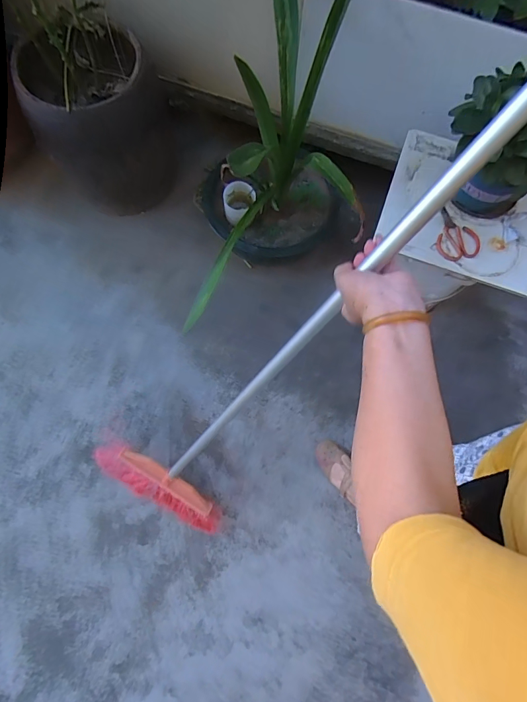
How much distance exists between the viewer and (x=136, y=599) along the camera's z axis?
109.9cm

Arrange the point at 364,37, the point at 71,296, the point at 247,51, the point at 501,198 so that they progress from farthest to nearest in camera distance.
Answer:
the point at 71,296 > the point at 247,51 > the point at 364,37 > the point at 501,198

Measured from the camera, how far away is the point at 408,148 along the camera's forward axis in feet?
3.50

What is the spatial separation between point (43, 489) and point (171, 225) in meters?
0.97

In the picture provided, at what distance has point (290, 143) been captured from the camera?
3.373 ft

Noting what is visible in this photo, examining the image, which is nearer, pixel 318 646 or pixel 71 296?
pixel 318 646

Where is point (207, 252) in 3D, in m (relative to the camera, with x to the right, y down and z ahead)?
(-0.201, -0.353, 1.336)

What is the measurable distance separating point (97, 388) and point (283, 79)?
1.09 metres

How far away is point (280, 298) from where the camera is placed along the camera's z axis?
4.577 ft

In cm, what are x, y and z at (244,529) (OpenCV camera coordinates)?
(-5.7, 54.8, 115.0)

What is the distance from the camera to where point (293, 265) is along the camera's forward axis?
1375mm

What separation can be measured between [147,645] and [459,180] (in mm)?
1331

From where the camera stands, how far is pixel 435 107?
1.14 m

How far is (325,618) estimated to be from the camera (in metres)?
1.08

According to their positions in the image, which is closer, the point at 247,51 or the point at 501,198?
the point at 501,198

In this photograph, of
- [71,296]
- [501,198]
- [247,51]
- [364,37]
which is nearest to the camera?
[501,198]

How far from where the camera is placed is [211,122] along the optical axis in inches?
55.46

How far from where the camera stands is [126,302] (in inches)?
52.78

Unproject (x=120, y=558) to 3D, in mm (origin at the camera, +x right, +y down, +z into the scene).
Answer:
(-432, 622, 1129)

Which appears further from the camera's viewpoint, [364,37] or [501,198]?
[364,37]

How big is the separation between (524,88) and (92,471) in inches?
51.11

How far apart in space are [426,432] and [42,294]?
143.4cm

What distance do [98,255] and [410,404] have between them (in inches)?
53.50
